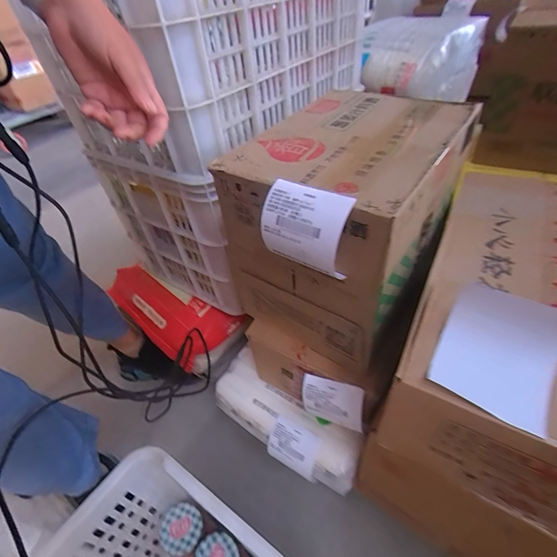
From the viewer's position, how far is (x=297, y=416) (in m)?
0.51

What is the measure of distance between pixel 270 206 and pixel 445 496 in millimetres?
345

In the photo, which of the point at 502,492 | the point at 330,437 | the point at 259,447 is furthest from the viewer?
the point at 259,447

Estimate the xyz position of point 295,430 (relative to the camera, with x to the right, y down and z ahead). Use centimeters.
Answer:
(2.7, 23.2, 50.2)

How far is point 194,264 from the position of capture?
0.63 m

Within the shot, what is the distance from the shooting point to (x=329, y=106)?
0.45 m

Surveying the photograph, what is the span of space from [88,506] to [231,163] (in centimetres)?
44.5

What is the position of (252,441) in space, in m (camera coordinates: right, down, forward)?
(-0.058, 0.364, 0.737)

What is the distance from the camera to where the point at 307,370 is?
1.462 ft

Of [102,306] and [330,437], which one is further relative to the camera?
[102,306]

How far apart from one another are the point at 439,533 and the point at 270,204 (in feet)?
1.47

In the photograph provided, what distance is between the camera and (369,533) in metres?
0.61

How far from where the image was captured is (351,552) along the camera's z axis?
23.74 inches

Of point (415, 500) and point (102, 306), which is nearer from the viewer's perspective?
point (415, 500)

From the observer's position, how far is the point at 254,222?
1.179 ft

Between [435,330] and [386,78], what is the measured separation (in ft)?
2.38

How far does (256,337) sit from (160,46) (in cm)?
37.9

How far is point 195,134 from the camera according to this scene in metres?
0.43

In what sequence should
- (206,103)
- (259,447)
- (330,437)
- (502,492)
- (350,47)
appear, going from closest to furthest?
(502,492)
(206,103)
(330,437)
(350,47)
(259,447)

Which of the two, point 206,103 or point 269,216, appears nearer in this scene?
point 269,216

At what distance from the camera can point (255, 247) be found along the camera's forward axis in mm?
389

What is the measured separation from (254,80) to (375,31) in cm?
50.8

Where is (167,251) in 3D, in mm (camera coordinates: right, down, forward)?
(-224, -55, 665)
